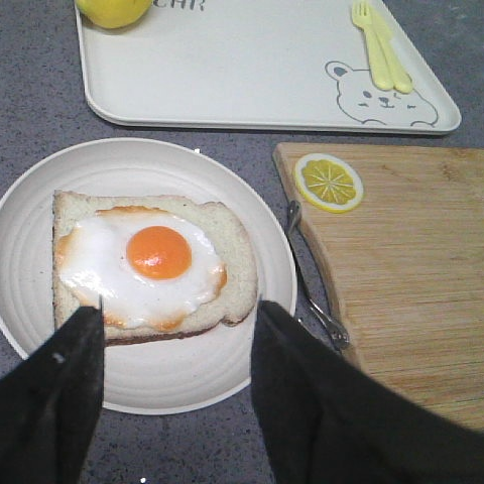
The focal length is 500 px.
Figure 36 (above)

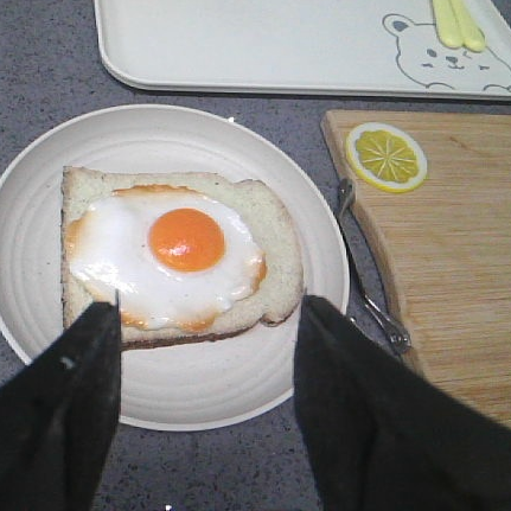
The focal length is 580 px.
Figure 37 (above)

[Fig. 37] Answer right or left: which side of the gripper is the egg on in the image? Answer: left
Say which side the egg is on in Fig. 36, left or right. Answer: left
